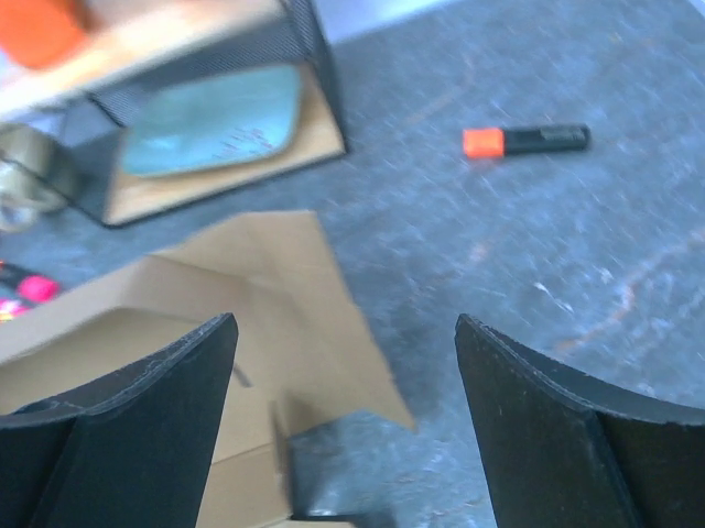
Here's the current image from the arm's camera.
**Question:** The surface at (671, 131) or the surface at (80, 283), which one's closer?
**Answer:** It's the surface at (671, 131).

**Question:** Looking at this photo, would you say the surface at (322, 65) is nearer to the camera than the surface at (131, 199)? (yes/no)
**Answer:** Yes.

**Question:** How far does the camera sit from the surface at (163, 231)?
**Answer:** Looks like 19 inches.

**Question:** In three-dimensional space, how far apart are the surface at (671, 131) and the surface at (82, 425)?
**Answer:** Roughly 18 inches.

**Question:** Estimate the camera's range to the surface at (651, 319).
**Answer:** It's 12 inches away.

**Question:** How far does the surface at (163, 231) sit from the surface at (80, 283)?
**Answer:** Somewhere around 4 inches.

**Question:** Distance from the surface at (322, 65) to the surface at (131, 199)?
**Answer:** I get 10 inches.

